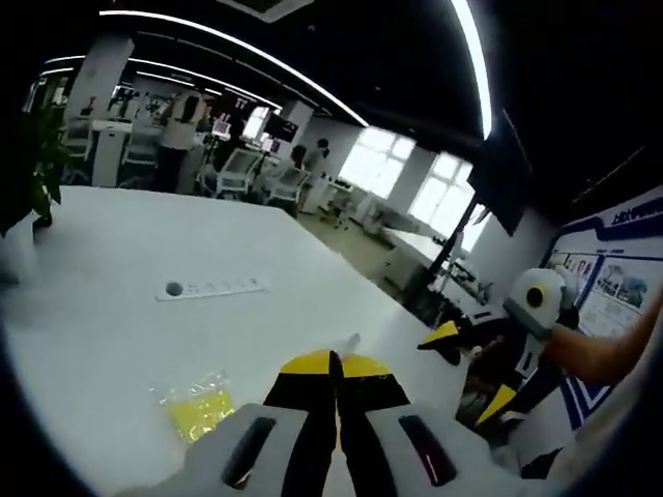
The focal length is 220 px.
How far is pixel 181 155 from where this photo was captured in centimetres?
201.5

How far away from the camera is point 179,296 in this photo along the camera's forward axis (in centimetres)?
36.1

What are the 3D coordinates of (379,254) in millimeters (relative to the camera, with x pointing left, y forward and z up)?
(-861, 4269, -113)

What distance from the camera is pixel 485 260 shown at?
361.4 centimetres

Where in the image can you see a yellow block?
[201, 416]

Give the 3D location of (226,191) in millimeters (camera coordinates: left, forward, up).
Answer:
(1301, 2321, 682)

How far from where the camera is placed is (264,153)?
3.307m

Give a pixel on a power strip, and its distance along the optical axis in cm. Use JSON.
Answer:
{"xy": [212, 288], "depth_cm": 43.9}

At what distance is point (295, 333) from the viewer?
447 millimetres

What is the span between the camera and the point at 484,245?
364.2 cm

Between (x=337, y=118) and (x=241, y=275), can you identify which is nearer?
(x=241, y=275)

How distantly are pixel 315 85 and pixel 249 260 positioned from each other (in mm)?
4509

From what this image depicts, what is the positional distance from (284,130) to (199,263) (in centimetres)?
342.0

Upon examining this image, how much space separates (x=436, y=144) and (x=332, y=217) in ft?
10.038

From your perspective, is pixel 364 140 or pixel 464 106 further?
pixel 364 140

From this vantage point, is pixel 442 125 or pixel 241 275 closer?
pixel 241 275

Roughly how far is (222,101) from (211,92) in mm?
3403

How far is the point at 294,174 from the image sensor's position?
291.3 centimetres

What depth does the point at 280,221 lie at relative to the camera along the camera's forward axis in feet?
3.397

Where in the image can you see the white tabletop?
(103, 331)
